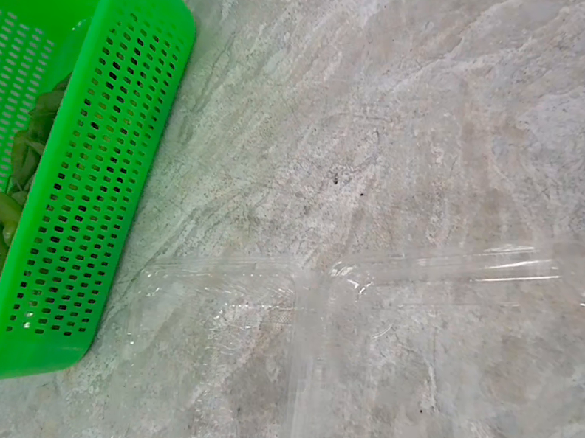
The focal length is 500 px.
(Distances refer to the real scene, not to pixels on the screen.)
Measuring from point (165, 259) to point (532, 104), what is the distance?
0.281 meters

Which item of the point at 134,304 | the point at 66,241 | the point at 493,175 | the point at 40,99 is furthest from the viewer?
the point at 40,99

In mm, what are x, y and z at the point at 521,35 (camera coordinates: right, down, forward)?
(134, -100, 287)

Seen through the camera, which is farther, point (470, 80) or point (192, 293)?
point (192, 293)

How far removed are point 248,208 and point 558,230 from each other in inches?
8.26

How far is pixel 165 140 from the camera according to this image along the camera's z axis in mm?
443

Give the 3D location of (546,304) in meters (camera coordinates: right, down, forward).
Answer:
(0.127, 0.040, 0.234)

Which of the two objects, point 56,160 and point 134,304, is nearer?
point 56,160

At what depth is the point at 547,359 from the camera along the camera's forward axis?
0.226 metres

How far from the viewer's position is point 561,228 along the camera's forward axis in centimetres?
24.1

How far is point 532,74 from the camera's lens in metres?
0.276

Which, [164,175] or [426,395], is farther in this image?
[164,175]

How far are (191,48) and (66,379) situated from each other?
278mm

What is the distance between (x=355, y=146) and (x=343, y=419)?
162mm

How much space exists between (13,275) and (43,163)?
0.068 meters

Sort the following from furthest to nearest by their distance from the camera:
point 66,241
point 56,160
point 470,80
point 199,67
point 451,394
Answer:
point 199,67 → point 66,241 → point 56,160 → point 470,80 → point 451,394

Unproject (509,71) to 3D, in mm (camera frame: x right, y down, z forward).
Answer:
(127, -80, 285)

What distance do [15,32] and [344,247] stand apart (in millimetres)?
423

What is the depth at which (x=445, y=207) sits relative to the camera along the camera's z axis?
28.2 cm

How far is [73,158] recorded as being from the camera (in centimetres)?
36.6

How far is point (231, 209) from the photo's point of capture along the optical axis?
0.377m

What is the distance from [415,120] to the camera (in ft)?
1.019

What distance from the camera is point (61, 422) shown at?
1.359 ft
